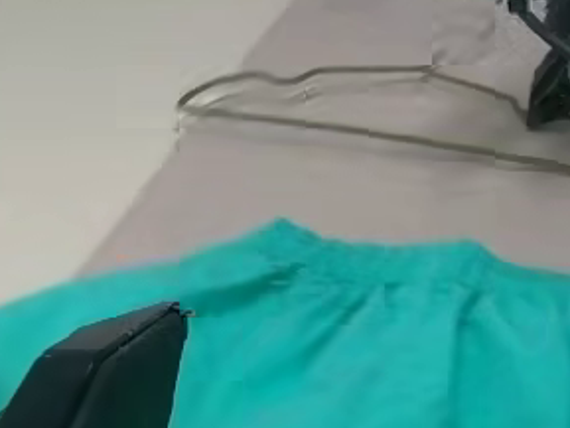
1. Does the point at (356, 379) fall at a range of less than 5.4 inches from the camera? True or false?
false
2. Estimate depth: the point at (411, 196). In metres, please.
Estimated at 0.420 metres.
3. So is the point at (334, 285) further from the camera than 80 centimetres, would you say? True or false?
false
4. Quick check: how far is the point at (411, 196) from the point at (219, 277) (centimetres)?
Somewhere around 12.0 centimetres.
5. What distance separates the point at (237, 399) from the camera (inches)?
That's 12.0 inches.
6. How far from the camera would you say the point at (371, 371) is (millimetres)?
297 millimetres, roughly.
